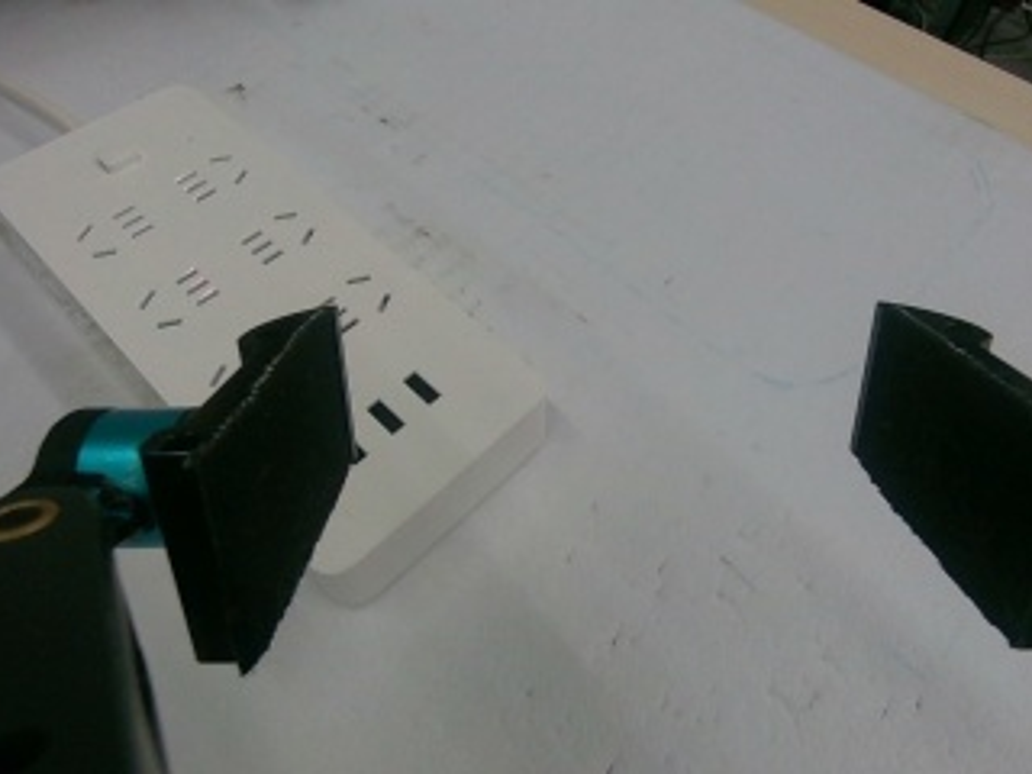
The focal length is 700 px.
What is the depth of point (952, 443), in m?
0.09
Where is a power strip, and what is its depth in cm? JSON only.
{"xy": [195, 243], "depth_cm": 23.8}
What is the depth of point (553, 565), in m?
0.21
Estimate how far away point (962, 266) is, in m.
0.29
